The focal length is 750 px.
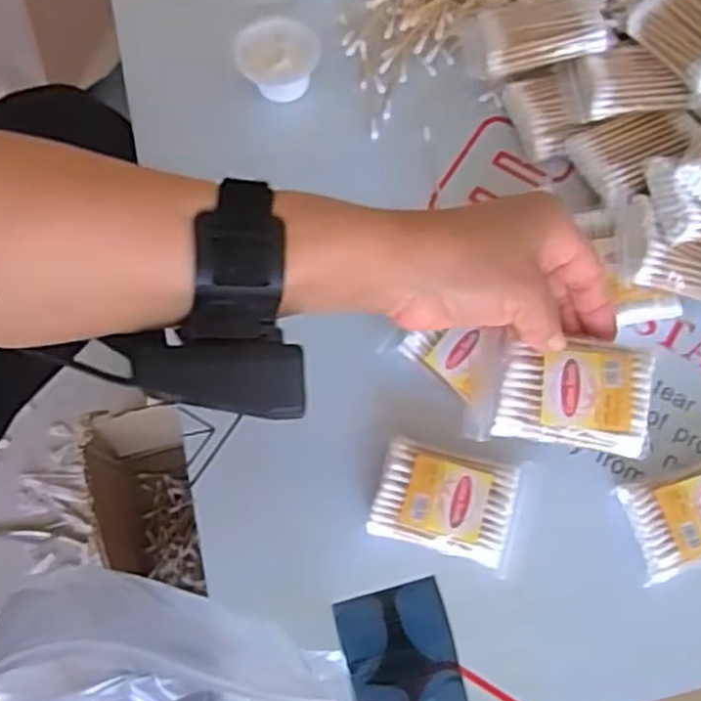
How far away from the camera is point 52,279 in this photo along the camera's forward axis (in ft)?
0.94

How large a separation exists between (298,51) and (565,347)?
0.27 m

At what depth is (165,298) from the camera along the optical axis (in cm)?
30.8

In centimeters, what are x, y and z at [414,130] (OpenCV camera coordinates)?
(4.3, -14.5, 50.8)

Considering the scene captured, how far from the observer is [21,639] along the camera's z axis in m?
0.36

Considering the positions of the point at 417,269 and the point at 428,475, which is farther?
the point at 428,475

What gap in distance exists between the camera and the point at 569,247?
0.35m

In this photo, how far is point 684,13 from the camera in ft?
1.49

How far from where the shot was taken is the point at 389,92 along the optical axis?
0.52m

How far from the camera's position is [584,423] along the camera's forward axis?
1.177 ft

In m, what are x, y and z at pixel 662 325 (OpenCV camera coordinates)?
(0.193, -0.015, 0.455)

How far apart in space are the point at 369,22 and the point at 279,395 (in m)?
0.33

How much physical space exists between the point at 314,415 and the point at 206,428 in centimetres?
6.3

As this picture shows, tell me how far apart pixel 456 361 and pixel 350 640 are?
0.17 m

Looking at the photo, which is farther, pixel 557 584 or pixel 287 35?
pixel 287 35

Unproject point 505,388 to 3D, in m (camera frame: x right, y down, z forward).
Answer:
(0.077, 0.019, 0.369)

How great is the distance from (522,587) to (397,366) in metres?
0.14

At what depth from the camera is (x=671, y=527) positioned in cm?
39.2

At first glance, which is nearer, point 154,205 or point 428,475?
point 154,205

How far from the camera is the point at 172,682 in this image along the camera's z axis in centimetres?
36.6

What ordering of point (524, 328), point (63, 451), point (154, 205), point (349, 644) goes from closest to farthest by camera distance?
point (154, 205), point (524, 328), point (349, 644), point (63, 451)

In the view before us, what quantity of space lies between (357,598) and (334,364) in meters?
0.14

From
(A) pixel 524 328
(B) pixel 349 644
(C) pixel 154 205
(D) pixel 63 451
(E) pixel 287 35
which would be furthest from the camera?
(D) pixel 63 451
